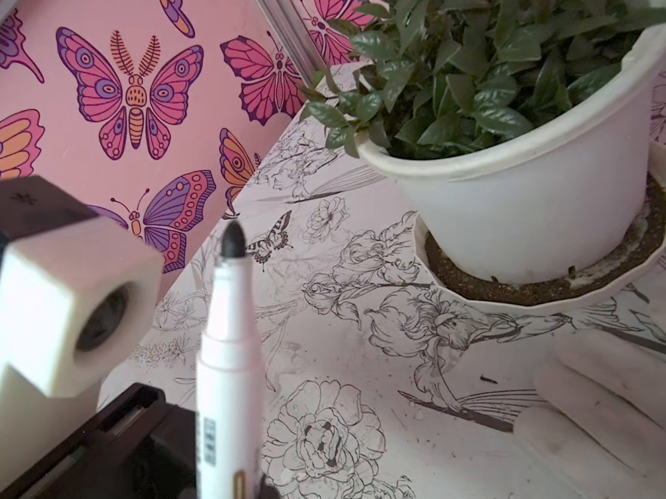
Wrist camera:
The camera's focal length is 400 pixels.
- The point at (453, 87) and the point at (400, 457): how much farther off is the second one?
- The point at (400, 457) is farther by 3.0 inches.
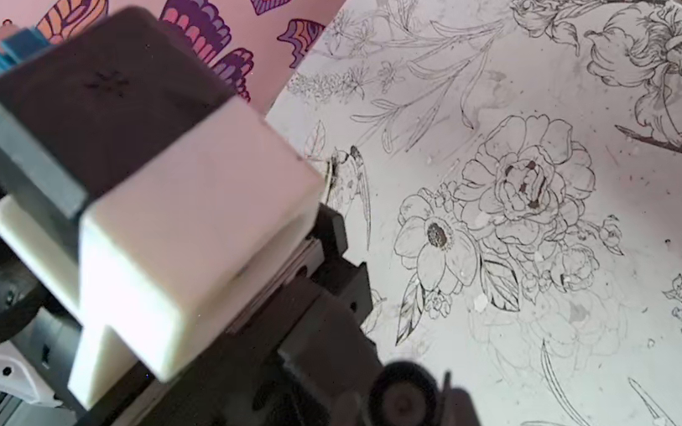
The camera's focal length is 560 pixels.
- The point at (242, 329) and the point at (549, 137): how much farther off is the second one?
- The point at (549, 137) is farther by 9.7 inches.
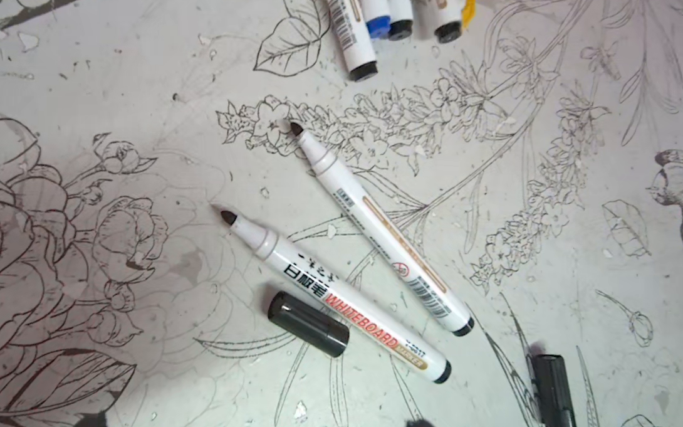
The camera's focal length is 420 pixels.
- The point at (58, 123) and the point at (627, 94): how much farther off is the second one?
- The point at (627, 94) is farther by 7.7 inches.
